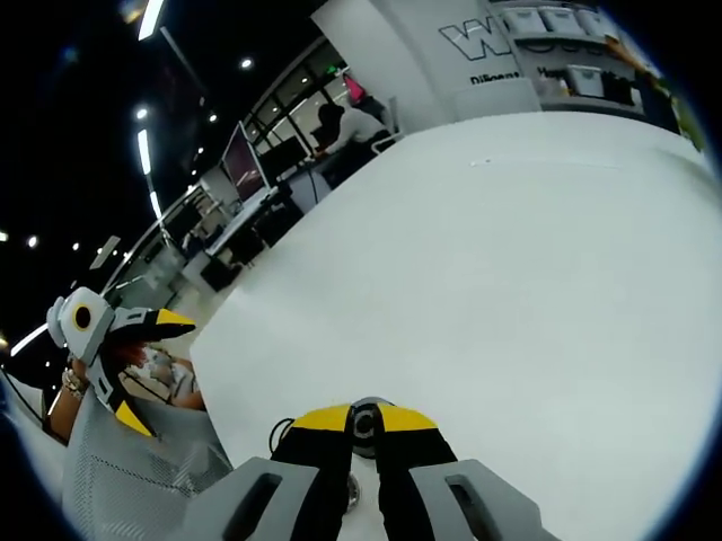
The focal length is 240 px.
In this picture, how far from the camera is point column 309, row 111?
About 117.0 inches.
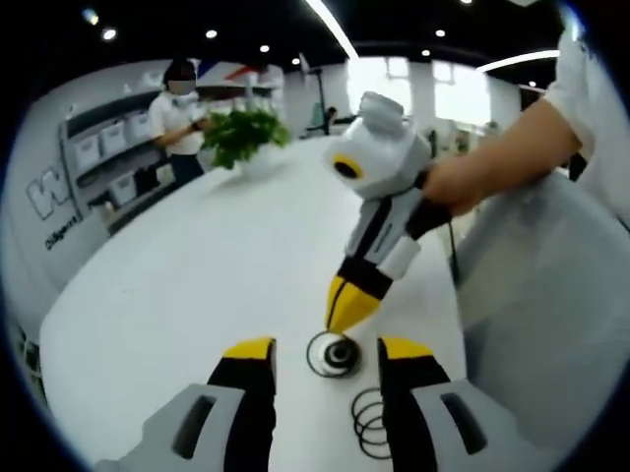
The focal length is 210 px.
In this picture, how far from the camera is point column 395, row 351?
About 3.4 inches.
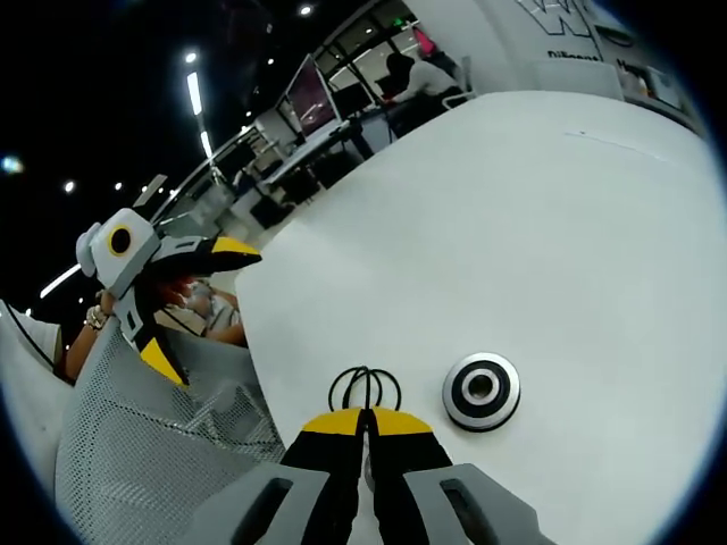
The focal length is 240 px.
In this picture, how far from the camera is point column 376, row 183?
About 15.9 inches.
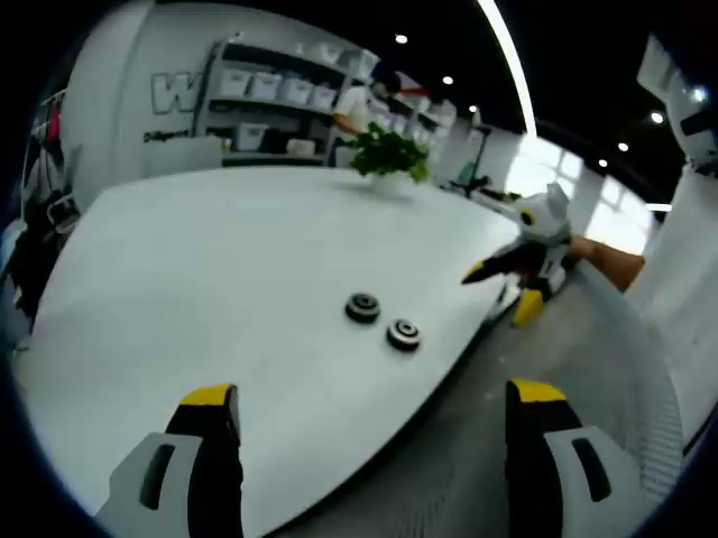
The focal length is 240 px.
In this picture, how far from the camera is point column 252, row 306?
About 10.4 inches.
